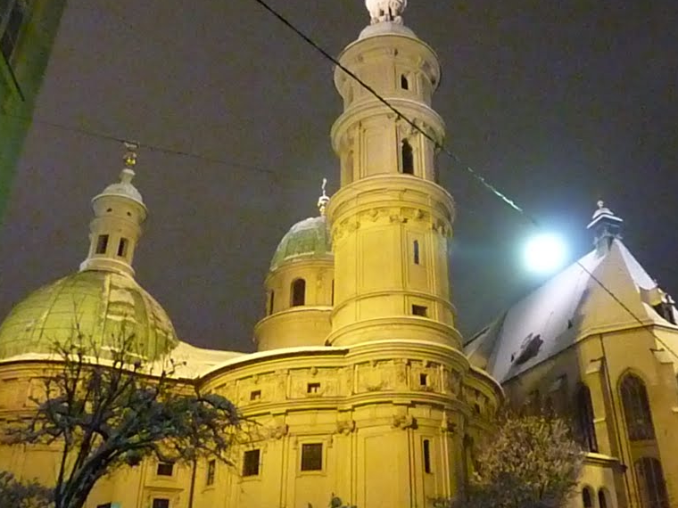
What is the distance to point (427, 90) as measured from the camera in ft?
114

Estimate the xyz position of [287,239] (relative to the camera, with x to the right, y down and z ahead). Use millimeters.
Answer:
(-3472, -992, 44315)

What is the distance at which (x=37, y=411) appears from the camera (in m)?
17.1

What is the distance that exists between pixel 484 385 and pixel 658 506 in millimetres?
14448

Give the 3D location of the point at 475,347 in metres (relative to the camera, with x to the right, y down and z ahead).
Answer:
(13.38, 9.15, 62.41)

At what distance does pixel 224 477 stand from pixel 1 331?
16.3 meters

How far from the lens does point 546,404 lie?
4292cm

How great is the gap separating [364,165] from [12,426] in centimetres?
2026

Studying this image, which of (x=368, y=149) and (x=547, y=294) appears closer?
(x=368, y=149)

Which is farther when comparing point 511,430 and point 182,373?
point 182,373

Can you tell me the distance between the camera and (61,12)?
1220cm

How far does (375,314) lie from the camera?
28.0m

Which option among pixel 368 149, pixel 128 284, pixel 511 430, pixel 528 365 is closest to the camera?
pixel 511 430

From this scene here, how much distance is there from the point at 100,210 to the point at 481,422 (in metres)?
31.9

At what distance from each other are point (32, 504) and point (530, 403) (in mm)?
32941

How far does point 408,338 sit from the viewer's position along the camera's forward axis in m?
27.0

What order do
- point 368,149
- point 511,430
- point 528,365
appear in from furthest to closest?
point 528,365 → point 368,149 → point 511,430

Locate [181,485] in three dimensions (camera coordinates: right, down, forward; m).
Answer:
(-7.41, 10.92, 30.35)

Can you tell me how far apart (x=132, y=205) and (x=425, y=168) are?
24637 mm

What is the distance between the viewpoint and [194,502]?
28825 mm

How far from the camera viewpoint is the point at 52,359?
102ft

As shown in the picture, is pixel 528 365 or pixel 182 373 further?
pixel 528 365

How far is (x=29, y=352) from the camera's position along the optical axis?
33017 mm
